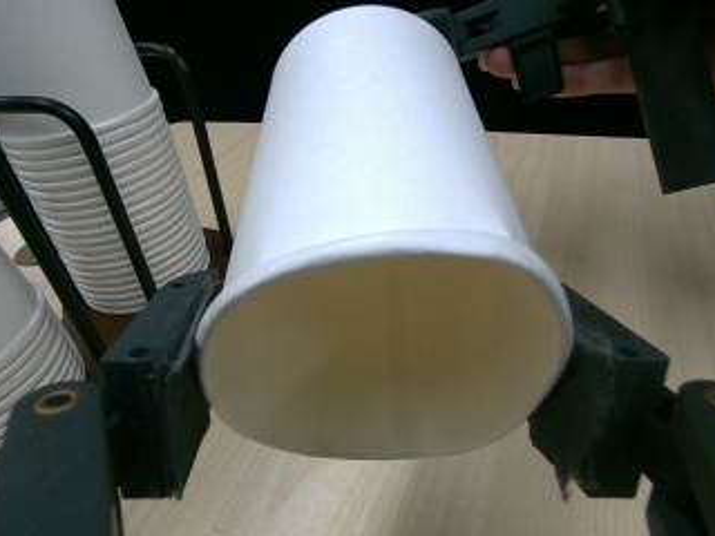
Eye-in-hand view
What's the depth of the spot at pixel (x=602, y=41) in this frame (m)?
0.228m
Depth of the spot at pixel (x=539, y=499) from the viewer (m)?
0.171m
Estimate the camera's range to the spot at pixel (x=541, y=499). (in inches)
6.7in
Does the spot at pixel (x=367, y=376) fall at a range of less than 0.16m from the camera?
yes
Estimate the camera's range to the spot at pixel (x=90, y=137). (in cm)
17.7cm
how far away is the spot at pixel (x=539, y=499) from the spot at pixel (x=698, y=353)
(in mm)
104mm
